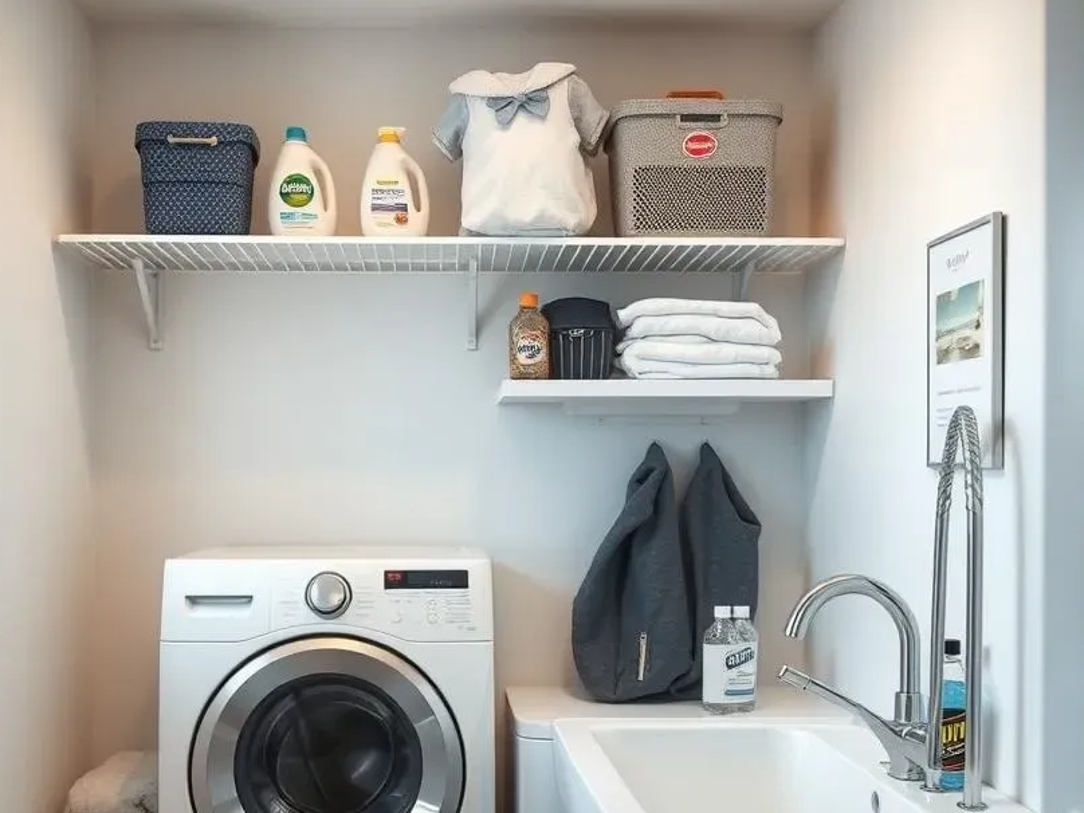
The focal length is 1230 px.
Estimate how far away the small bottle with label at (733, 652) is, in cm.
246.3
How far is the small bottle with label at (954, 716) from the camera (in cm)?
186.1
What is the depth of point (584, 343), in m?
2.566
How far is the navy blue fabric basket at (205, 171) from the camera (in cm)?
244.7
